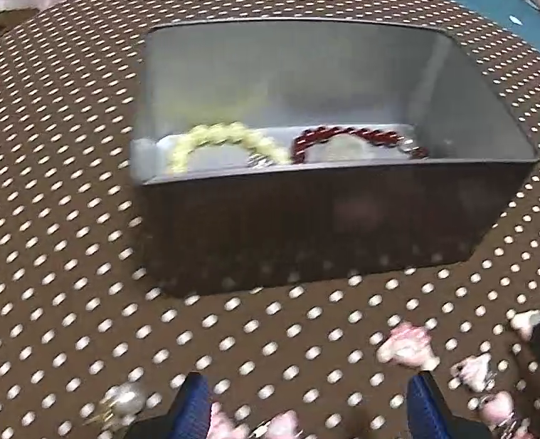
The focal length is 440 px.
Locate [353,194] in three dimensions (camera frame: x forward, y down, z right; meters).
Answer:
(0.141, -0.008, 0.027)

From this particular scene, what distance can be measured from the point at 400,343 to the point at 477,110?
0.109 meters

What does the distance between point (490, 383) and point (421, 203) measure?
82 millimetres

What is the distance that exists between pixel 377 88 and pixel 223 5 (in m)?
0.183

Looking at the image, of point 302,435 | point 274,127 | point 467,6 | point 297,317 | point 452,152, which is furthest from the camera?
point 467,6

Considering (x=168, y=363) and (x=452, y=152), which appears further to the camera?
(x=452, y=152)

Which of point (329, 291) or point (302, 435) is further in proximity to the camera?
point (329, 291)

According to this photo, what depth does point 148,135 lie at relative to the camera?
0.171m

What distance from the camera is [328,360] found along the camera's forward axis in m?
0.162

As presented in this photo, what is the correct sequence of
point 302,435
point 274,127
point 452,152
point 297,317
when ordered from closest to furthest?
point 302,435 < point 297,317 < point 452,152 < point 274,127

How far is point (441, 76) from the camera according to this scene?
20.7 cm

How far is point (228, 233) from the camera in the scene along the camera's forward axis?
5.78 inches

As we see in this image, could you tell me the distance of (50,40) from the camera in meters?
0.300

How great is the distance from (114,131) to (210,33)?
85 millimetres

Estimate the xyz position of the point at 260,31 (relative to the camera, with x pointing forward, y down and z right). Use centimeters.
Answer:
(18.7, -8.5, -0.6)

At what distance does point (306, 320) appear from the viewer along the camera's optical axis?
17.3 centimetres

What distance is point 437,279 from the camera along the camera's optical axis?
0.618 feet

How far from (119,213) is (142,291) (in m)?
0.044

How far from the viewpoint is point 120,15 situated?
0.321 m

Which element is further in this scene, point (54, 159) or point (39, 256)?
point (54, 159)

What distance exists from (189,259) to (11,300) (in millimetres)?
89

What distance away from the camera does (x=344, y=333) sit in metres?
0.170

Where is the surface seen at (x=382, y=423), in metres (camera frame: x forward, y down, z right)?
(0.148, 0.076, 0.041)
